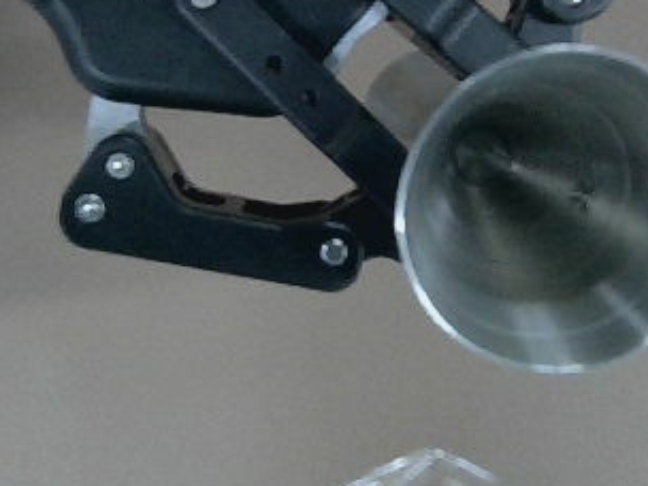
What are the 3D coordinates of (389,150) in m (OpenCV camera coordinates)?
(0.012, -0.018, 0.188)

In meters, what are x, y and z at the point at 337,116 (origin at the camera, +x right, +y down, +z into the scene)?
(0.003, -0.024, 0.186)

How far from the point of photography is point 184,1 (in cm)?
18.0

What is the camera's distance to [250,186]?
1.357 ft

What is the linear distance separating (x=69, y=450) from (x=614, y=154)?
0.313 metres

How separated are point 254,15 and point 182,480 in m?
0.276

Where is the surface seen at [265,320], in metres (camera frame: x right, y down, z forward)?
(-0.024, 0.032, 0.412)

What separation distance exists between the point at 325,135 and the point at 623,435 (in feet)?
0.858

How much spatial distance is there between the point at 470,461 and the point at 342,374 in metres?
0.062

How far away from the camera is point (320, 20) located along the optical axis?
185 mm

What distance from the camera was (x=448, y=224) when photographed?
0.584 feet

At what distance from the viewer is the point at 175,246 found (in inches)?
7.53

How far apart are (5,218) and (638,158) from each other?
1.061 feet

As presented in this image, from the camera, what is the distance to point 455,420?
0.404m

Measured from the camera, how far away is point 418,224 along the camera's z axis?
15.6cm

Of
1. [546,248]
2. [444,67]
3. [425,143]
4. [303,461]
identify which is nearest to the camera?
[425,143]

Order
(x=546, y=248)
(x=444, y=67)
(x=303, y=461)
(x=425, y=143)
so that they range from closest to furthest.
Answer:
(x=425, y=143) < (x=546, y=248) < (x=444, y=67) < (x=303, y=461)

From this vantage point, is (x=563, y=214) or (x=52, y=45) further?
(x=52, y=45)

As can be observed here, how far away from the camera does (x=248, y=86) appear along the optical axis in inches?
7.40

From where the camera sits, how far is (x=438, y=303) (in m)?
0.147

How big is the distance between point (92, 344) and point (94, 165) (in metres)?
0.242

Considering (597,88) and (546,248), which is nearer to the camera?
(597,88)

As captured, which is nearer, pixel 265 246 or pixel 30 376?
pixel 265 246
